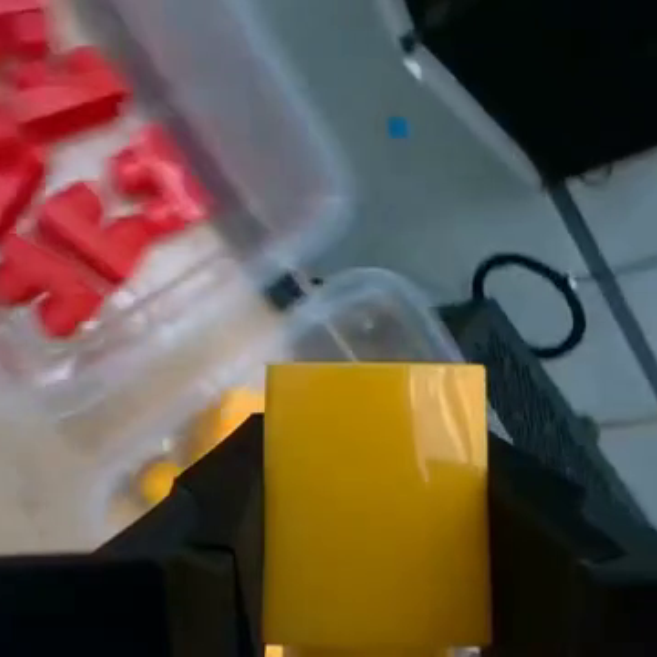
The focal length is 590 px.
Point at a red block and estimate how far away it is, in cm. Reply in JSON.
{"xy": [35, 272], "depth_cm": 33.9}
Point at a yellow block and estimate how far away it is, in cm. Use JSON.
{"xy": [375, 427], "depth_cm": 8.3}
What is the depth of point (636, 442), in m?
1.79
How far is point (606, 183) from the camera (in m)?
1.77
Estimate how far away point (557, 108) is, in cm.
142.3
